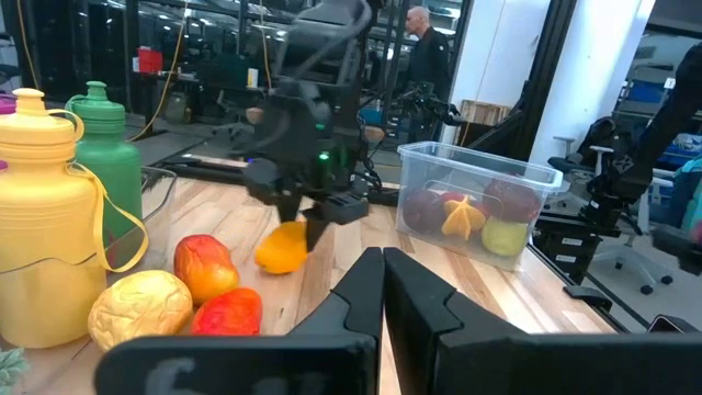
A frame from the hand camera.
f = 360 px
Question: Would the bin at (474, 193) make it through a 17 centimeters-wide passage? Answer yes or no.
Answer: no

